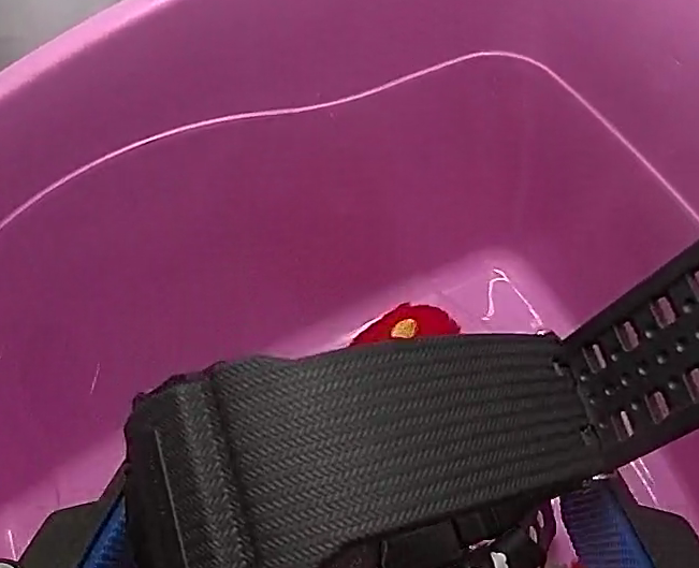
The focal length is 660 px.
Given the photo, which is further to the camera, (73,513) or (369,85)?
(369,85)

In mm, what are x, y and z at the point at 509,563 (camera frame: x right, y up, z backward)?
(51, -89, -193)

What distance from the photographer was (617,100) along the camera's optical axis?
0.185m

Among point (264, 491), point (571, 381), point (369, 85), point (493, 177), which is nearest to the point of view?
point (264, 491)

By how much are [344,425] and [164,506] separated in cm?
2.7

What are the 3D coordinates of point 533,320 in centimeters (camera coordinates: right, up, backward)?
(8.5, -1.7, -29.7)

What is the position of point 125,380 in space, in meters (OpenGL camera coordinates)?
(-0.098, -0.042, -0.275)

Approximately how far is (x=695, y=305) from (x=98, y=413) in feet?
0.867

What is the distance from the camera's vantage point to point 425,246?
0.292 metres

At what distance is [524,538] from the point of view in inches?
7.76

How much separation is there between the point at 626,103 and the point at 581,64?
0.066ft

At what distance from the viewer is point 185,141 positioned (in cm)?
20.1

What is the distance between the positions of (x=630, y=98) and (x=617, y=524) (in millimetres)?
136

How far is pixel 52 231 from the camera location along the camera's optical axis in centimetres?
20.1

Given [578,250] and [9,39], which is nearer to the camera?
[578,250]

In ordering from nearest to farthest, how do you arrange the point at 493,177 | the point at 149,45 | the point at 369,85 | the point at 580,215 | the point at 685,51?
1. the point at 685,51
2. the point at 149,45
3. the point at 369,85
4. the point at 580,215
5. the point at 493,177

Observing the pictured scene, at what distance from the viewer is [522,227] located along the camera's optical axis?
28.4 centimetres

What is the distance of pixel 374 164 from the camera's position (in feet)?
0.797

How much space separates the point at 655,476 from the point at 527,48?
7.11 inches

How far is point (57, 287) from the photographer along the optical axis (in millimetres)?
219

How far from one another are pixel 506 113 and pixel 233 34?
0.106m

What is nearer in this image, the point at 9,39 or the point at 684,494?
the point at 684,494

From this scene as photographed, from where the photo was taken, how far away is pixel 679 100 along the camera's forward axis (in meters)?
0.160
